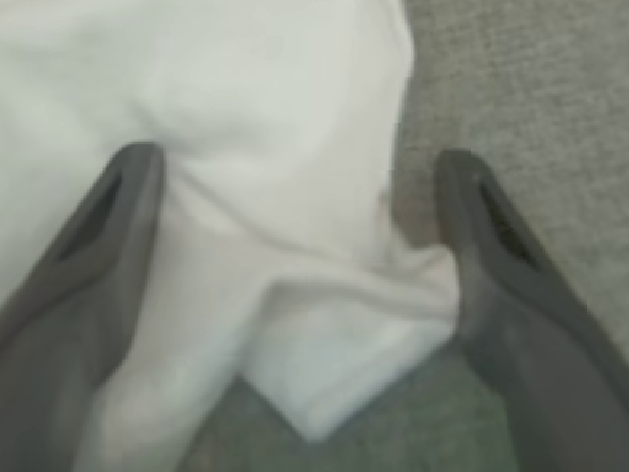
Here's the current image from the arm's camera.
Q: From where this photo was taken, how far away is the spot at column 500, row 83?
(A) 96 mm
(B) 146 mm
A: (A)
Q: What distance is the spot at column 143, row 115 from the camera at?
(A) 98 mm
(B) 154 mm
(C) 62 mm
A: (A)
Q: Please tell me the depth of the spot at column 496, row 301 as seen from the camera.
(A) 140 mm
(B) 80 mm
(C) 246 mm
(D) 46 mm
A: (B)
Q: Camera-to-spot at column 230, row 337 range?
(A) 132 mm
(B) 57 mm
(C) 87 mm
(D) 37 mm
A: (C)
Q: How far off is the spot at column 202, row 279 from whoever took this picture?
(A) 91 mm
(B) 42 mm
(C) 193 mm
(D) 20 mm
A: (A)
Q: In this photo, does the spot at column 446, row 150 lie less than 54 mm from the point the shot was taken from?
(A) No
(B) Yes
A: (A)
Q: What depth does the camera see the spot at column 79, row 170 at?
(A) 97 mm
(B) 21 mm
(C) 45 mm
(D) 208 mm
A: (A)
